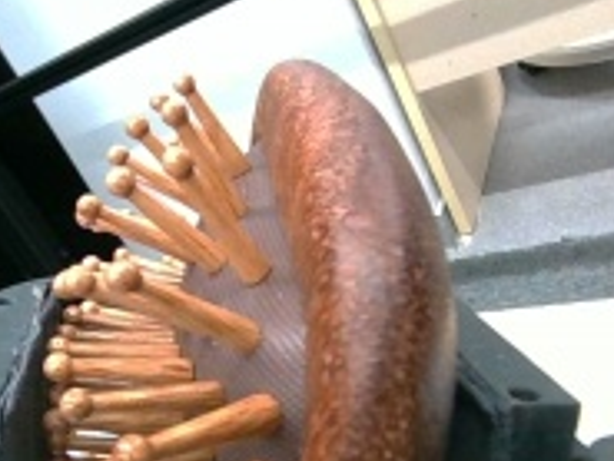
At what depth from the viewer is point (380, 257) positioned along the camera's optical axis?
7.1 centimetres

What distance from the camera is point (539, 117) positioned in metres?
1.77

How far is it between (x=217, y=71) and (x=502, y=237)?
0.62 metres

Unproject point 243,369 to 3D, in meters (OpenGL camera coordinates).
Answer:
(-0.008, -0.017, -0.086)

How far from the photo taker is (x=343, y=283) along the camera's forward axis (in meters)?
0.07

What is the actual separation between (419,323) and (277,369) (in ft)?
0.07

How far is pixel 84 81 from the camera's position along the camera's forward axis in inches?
59.57

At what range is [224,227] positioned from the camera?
9.3 cm

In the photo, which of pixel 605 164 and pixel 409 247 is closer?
pixel 409 247

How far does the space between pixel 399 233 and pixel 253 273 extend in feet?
0.08

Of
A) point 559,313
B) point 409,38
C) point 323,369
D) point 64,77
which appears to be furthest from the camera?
point 409,38

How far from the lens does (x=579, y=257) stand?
52.49 inches

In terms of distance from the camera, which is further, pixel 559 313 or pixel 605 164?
pixel 605 164

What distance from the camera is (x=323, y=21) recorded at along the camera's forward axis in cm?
131.2

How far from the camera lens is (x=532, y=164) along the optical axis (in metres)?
1.62

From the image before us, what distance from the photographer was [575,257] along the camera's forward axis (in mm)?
1339

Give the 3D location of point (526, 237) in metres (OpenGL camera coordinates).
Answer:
(0.388, -0.017, -1.437)

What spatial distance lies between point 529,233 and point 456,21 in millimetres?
411

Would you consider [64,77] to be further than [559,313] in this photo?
Yes

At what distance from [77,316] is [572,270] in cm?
130.3

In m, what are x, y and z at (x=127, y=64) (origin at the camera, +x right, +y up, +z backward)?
(-0.368, 0.339, -1.465)

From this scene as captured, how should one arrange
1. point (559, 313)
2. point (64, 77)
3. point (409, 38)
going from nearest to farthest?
point (559, 313) → point (64, 77) → point (409, 38)

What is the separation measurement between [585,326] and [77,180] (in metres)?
1.15
